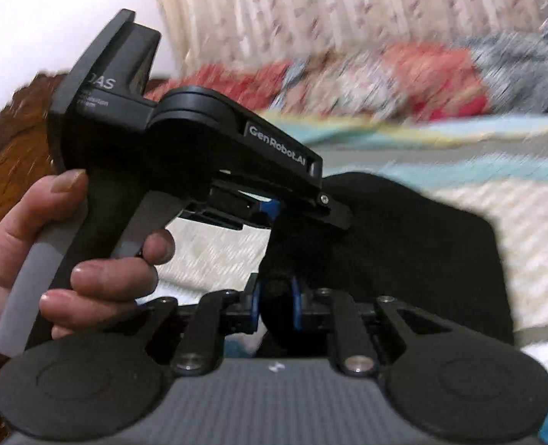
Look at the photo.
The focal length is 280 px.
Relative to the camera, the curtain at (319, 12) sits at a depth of 1.00 metres.
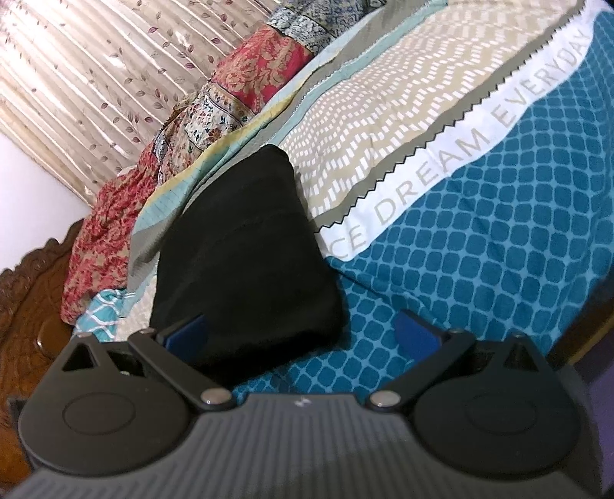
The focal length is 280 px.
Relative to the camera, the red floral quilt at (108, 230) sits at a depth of 1.02 metres.
